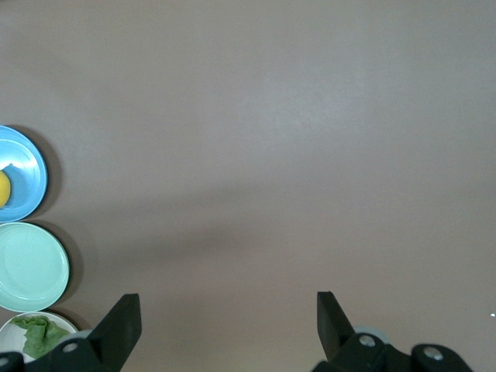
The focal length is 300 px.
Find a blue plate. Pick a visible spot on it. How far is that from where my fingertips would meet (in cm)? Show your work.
Where the fingertips would meet: at (230, 296), depth ≈ 16.4 cm
Blue plate: at (21, 160), depth ≈ 60.9 cm
Forward = object depth - fingertip depth = 60.9 - 16.4 = 44.5 cm
Right of the fingertips ≈ -45.8 cm
Down from the fingertips ≈ -11.4 cm
Total distance = √(forward² + right² + down²) = √(44.5² + (-45.8)² + (-11.4)²) = 64.9 cm
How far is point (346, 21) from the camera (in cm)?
56.4
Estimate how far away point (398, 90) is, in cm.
57.8
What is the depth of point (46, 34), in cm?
58.2
